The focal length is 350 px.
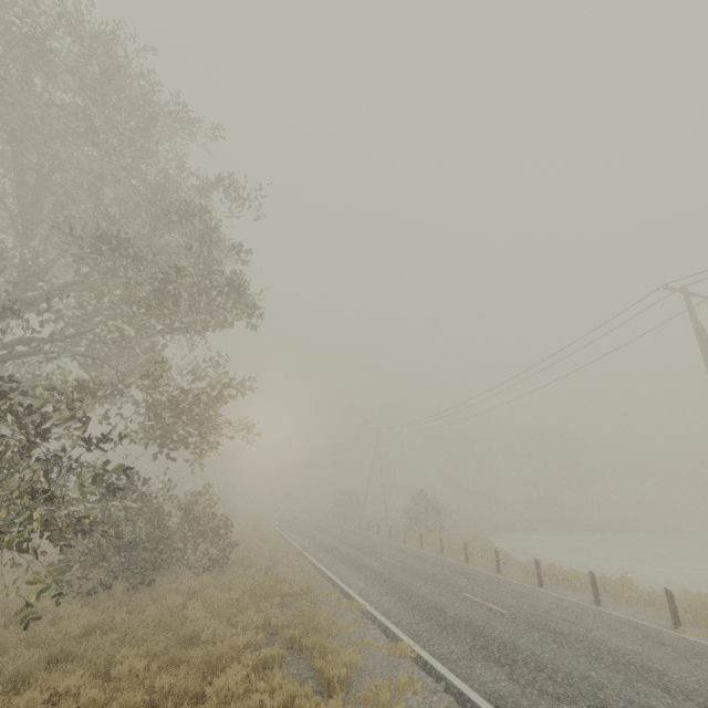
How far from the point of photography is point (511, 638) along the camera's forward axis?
869cm

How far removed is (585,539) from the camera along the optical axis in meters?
34.5

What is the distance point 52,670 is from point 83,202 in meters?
12.2

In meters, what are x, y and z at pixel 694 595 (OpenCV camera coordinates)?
(11.27, 8.01, 11.73)

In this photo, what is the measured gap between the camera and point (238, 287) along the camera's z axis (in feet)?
35.4

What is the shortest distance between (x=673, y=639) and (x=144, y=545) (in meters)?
16.0

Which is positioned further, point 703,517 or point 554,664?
point 703,517

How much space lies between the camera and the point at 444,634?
29.7 feet

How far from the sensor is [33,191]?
471 inches

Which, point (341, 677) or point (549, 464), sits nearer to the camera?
point (341, 677)

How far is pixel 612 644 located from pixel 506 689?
3.91 m

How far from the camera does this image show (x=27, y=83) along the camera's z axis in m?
10.0

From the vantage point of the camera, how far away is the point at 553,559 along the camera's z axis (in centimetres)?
2325

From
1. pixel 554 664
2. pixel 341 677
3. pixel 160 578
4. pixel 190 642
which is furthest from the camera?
pixel 160 578

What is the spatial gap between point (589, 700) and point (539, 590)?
856cm

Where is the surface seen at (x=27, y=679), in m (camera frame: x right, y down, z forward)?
(-5.97, 5.95, 6.46)

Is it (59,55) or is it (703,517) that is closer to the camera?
(59,55)

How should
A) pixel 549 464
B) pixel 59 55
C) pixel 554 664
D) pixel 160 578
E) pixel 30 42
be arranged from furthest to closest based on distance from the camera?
pixel 549 464, pixel 160 578, pixel 59 55, pixel 30 42, pixel 554 664
